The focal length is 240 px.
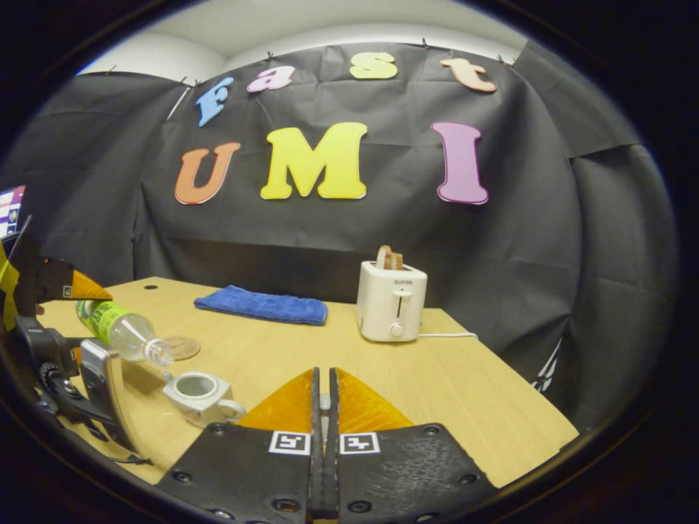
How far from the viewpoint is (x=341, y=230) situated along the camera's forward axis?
2.212ft

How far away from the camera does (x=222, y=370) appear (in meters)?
0.276

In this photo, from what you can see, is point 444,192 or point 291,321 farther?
point 444,192

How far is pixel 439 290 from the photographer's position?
0.657 metres

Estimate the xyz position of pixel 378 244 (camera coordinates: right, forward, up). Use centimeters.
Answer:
(8.3, 65.9, 5.6)

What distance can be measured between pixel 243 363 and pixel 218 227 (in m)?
0.603

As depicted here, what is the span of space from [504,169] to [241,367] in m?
0.853

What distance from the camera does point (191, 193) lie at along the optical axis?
0.735 meters

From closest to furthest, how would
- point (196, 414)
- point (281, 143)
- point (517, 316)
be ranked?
point (196, 414)
point (517, 316)
point (281, 143)

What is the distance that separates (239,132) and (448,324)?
1.055m

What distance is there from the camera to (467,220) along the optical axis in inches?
23.32

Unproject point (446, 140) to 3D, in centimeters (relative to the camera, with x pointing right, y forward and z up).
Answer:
(29.6, 55.3, 40.7)

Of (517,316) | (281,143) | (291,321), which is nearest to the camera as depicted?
(291,321)

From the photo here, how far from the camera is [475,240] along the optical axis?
0.599 meters

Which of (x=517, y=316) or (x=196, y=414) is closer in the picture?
(x=196, y=414)

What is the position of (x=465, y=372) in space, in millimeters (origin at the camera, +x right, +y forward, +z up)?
(204, 317, -209)

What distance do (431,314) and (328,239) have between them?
396mm

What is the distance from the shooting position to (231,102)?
71.3cm

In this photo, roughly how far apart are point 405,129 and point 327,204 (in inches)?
15.08

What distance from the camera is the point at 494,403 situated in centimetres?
21.6

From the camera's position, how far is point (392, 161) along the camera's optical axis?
624mm

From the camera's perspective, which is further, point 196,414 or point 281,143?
point 281,143

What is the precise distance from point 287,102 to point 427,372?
104.0 cm
